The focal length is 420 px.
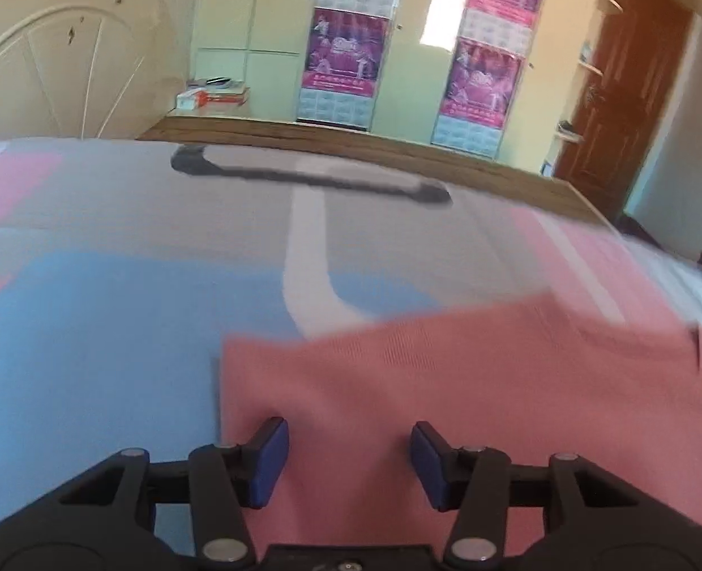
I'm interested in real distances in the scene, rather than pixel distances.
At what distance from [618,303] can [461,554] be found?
330 millimetres

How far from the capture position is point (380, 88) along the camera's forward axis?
83.96 inches

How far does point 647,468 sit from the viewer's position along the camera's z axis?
0.165 m

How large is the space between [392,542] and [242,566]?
0.082 metres

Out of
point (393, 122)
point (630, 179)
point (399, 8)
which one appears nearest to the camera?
point (399, 8)

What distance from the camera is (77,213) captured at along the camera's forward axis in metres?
0.259

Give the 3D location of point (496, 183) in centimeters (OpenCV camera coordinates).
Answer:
(60.5, -43.7, 165.3)

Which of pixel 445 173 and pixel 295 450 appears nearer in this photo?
pixel 295 450

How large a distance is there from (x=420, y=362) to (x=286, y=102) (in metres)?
2.259

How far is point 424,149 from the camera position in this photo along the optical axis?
1828mm

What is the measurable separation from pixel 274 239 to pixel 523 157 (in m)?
2.497

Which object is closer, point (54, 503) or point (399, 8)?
point (54, 503)

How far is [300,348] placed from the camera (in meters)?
0.194

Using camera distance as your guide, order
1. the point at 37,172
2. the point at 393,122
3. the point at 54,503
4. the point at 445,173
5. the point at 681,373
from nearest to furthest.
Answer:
the point at 54,503, the point at 681,373, the point at 37,172, the point at 445,173, the point at 393,122

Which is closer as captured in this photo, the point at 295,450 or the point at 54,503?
the point at 54,503

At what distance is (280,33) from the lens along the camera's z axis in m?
1.924

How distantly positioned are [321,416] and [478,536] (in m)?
0.112

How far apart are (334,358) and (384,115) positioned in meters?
2.266

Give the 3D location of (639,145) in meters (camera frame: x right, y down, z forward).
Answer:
(2.280, -1.181, 2.650)

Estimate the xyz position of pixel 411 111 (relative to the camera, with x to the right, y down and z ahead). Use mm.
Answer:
(336, -985, 2210)

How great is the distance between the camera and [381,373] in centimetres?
19.1

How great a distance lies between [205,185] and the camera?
321 mm

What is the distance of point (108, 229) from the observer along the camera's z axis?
0.251 meters
